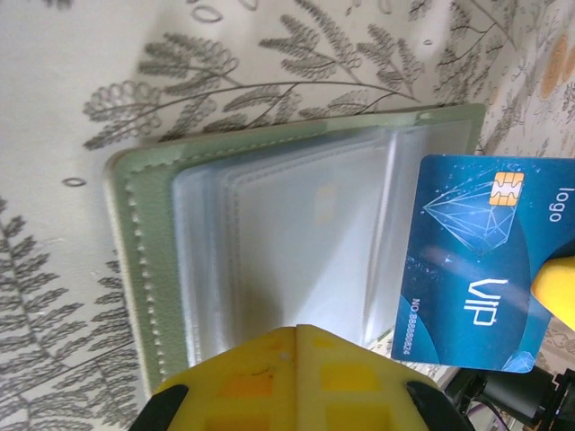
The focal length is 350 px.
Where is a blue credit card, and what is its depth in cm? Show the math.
Position in the image: (494, 217)
Opposite edges: (408, 248), (539, 268)
Size in the image = sqrt((539 - 408)**2 + (268 - 248)**2) = 133 px
True size ~ 4.4 cm
Depth = focal length * true size / size in the image = 350 * 4.4 / 133 = 11.6 cm
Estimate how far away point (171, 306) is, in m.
0.079
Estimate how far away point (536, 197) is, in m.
0.110
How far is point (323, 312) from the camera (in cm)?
12.3
